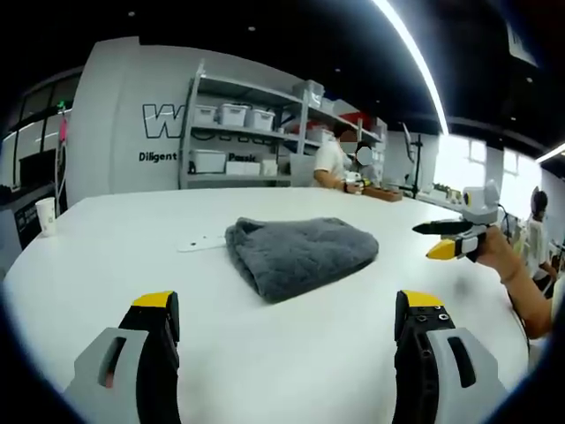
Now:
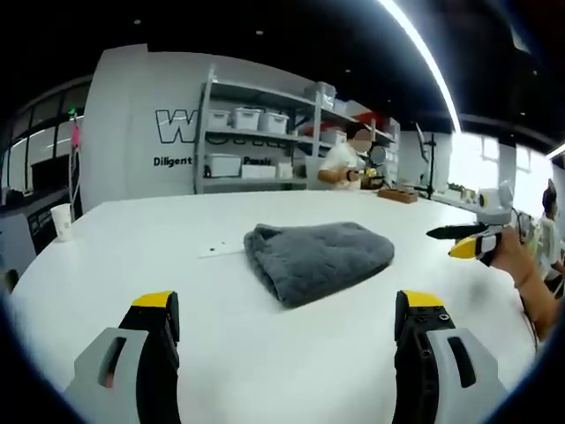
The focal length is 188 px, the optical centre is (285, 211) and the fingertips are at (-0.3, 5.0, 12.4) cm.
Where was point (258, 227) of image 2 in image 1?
[239, 221]
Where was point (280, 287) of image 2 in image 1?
[260, 282]
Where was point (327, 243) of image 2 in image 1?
[309, 238]
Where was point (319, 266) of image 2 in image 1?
[301, 260]
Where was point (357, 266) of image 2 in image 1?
[339, 261]
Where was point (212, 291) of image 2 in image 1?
[192, 286]
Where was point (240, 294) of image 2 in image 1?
[220, 289]
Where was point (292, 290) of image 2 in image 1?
[273, 285]
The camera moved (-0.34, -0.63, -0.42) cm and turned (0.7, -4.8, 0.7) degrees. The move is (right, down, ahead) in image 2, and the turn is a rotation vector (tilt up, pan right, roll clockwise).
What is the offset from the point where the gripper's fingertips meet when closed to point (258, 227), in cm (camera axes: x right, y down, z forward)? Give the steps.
In image 1: (239, 221)
Lens distortion: small
Without the rotation = (239, 221) rotated by (-0.7, 4.8, -0.7) degrees = (256, 224)
Shift in y = 224 - 227 = -3 px, too small to triangulate
Depth by eye ~ 31.2 cm
Right of the camera ~ -4.6 cm
Down from the camera ~ 2.8 cm
Offset = (right, down, depth) - fingertips = (-4.6, 2.8, 31.2) - (-0.3, 5.0, 12.4) = (-4.3, -2.2, 18.8) cm
Between the fingers? no
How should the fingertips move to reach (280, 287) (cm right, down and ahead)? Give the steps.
In image 1: (260, 282)
Lens distortion: small
Without the rotation = (260, 282) rotated by (-0.7, 4.8, -0.7) degrees = (277, 284)
Shift in x = 277 - 280 = -3 px, too small to triangulate
Depth by eye ~ 20.5 cm
Right of the camera ~ -0.6 cm
Down from the camera ~ 8.8 cm
Offset = (right, down, depth) - fingertips = (-0.6, 8.8, 20.5) - (-0.3, 5.0, 12.4) = (-0.3, 3.8, 8.1) cm
Between the fingers? no
